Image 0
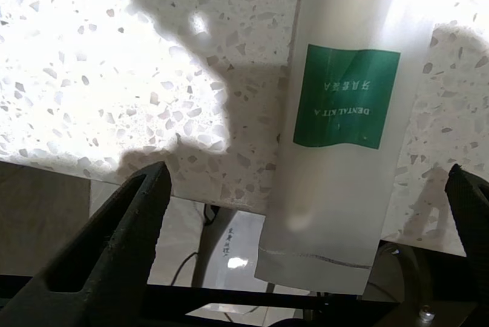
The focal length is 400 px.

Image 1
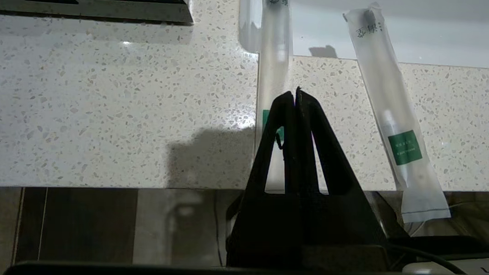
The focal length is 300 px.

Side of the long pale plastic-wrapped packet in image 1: right.
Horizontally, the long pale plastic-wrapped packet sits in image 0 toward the right.
